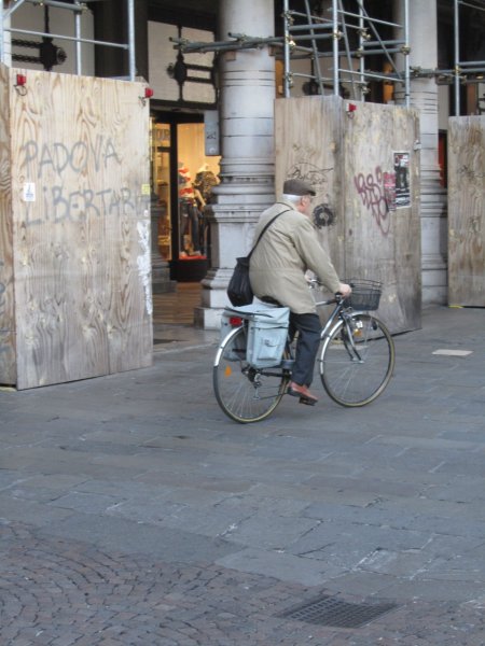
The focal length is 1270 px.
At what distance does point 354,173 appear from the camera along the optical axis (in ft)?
42.0

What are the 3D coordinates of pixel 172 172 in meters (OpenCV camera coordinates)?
(-1.11, -2.41, 20.38)

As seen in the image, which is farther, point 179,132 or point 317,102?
point 179,132

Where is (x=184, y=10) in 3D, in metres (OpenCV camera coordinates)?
(-0.83, -4.52, 18.39)

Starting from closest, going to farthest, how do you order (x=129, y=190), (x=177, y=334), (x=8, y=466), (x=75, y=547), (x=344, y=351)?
(x=75, y=547) < (x=8, y=466) < (x=344, y=351) < (x=129, y=190) < (x=177, y=334)

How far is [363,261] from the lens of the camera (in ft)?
42.7

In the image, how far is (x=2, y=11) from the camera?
9742 millimetres

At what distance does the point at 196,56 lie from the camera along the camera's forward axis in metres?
18.6

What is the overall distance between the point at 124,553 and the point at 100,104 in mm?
5633

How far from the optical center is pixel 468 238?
1653 centimetres

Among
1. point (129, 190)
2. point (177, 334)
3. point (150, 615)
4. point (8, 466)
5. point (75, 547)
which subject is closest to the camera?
point (150, 615)

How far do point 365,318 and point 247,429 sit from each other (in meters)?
1.37

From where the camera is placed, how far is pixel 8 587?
528cm

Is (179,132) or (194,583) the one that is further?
(179,132)

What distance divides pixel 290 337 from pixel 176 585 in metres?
3.89

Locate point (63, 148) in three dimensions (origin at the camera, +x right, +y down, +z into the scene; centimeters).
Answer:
(-144, -141, 1024)

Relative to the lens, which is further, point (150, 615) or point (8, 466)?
point (8, 466)

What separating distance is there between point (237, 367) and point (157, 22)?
10.5m

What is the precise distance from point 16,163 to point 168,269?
9452 mm

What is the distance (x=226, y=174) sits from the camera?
46.9 feet

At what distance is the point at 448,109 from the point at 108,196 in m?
13.1

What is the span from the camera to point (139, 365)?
11234 millimetres

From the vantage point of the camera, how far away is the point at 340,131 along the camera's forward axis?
1251cm
